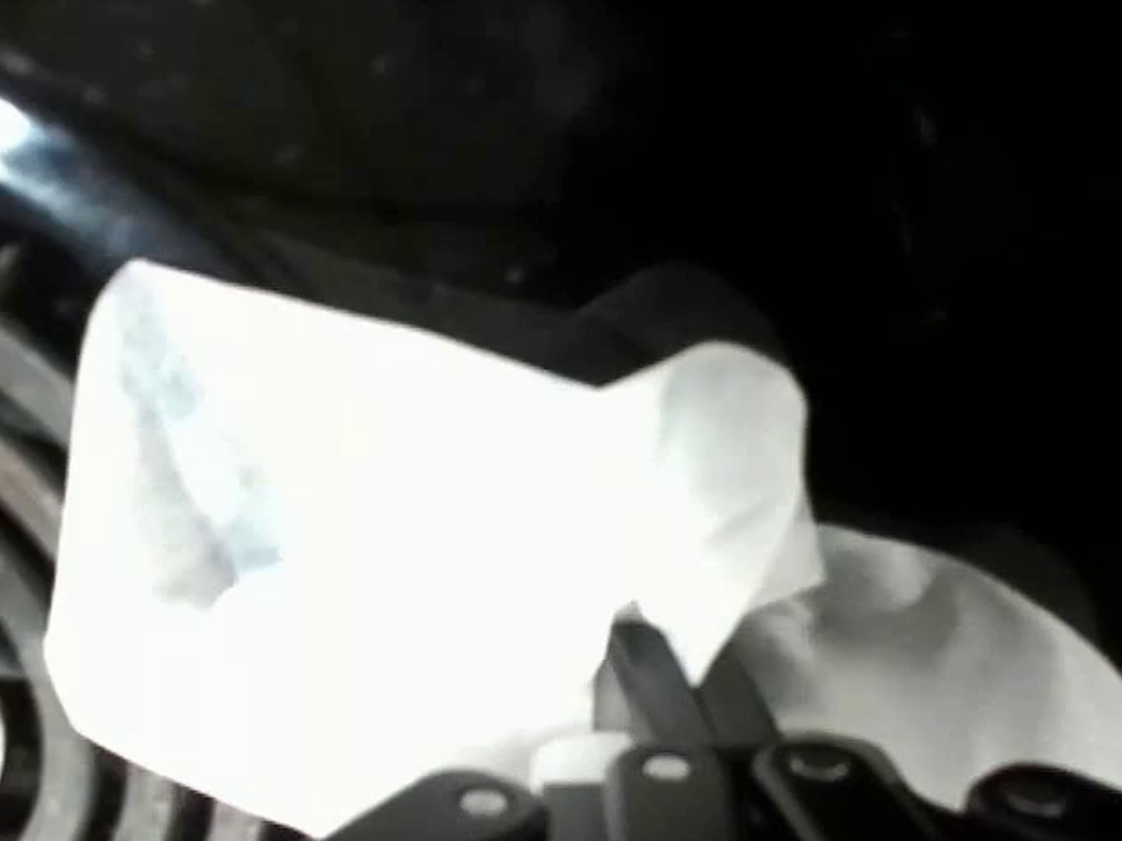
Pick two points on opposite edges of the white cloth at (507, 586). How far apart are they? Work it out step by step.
Real span ≈ 13.0 cm
Opposite edges: (64, 525), (1112, 671)
Span in pixels = √((1112 - 64)² + (671 - 525)²) = 1058 px
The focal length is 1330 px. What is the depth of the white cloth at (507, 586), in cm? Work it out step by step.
Depth = focal length × real span / span in pixels = 1330 × 13.0 / 1058 = 16.3 cm
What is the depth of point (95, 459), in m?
0.160
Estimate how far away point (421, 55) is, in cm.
14.4
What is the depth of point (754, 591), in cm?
15.8
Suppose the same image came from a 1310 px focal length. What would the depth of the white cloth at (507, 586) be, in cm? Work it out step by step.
Depth = focal length × real span / span in pixels = 1310 × 13.0 / 1058 = 16.1 cm
